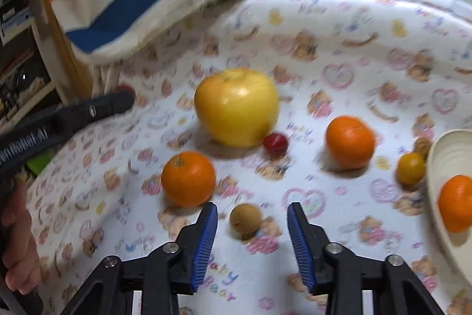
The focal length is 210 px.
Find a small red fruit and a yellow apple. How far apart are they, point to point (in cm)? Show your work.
Small red fruit: at (276, 143), depth ≈ 20.0 cm
Yellow apple: at (235, 101), depth ≈ 18.7 cm
Gap across the image ≈ 5.3 cm
Depth gap = 20.0 - 18.7 = 1.3 cm
Distance = sqrt(gap across the image^2 + depth gap^2) = sqrt(5.3^2 + 1.3^2) = 5.5 cm
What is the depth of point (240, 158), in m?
0.221
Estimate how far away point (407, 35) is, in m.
0.142
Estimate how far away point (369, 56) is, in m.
0.181
